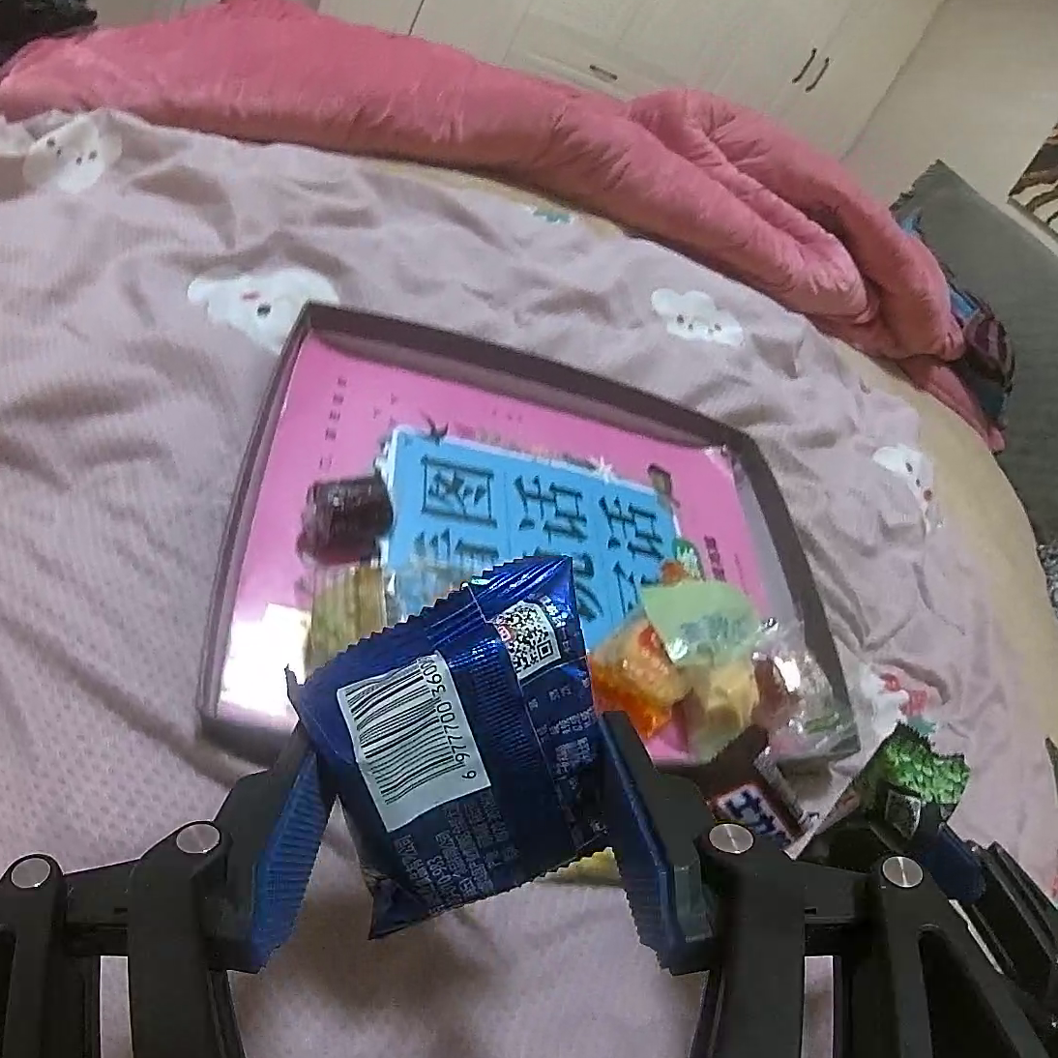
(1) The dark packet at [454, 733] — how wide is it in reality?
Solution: approximately 5.0 cm
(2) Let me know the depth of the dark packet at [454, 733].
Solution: approximately 10.4 cm
